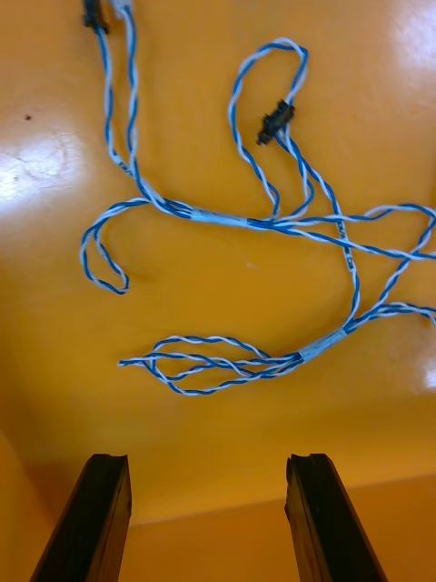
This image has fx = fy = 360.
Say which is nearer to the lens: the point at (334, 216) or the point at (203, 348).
point at (334, 216)
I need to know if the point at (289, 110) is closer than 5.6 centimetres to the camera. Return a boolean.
false
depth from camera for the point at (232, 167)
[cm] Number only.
12.7
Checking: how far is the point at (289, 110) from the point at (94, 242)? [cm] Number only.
8.4
